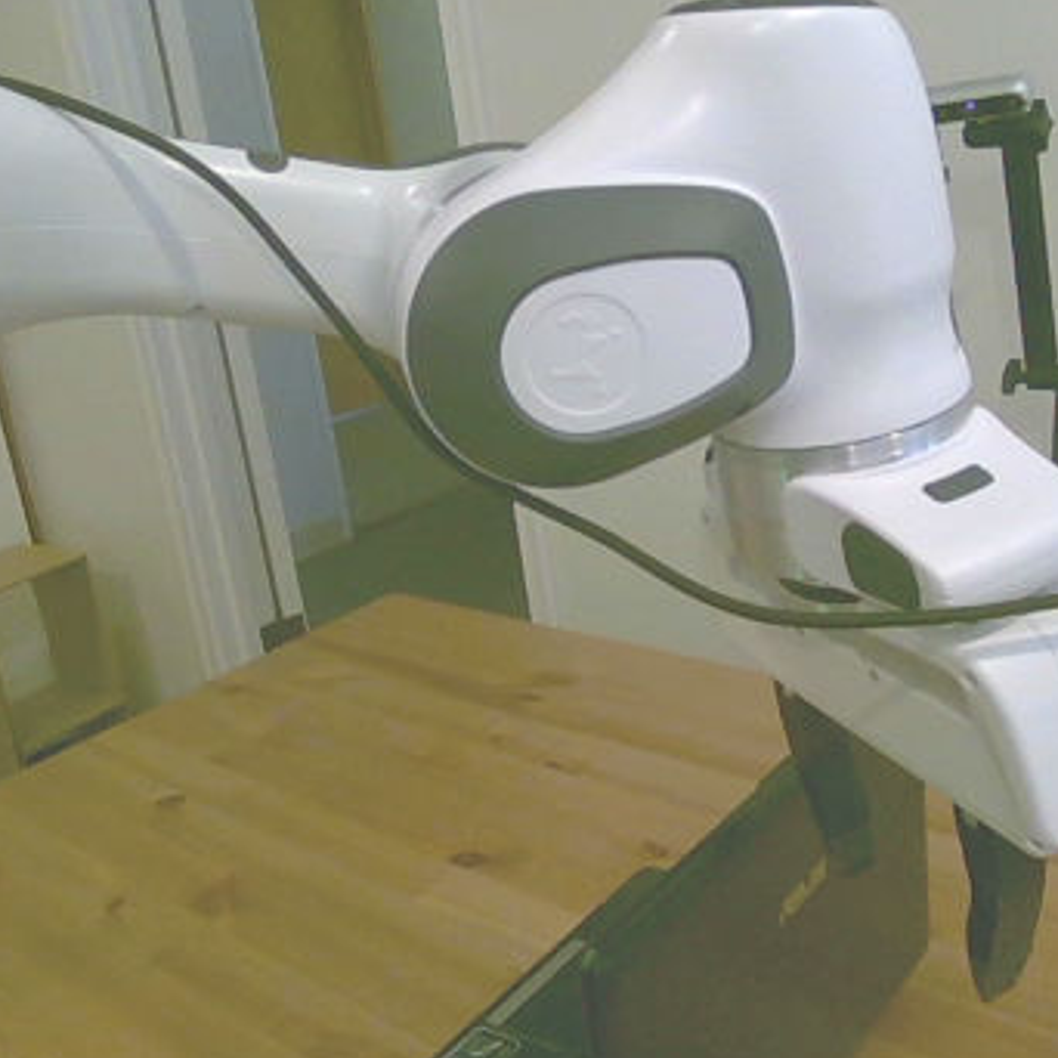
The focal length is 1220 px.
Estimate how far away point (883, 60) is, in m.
0.341
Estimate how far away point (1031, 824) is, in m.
0.353
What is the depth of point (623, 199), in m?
0.330
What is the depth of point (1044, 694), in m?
0.339
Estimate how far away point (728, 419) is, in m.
0.353
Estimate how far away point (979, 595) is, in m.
0.334
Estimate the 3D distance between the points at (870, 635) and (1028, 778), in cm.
7.8
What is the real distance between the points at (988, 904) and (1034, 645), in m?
0.117
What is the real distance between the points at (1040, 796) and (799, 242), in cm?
17.1
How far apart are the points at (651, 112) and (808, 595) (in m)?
0.167
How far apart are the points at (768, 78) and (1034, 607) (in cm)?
16.7
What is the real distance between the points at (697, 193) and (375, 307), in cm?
15.1
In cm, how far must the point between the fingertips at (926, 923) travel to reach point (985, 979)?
5.1
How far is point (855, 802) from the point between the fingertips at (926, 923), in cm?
5.2
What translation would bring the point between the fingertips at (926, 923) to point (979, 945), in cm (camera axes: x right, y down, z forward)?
0.3, -1.3, -5.5
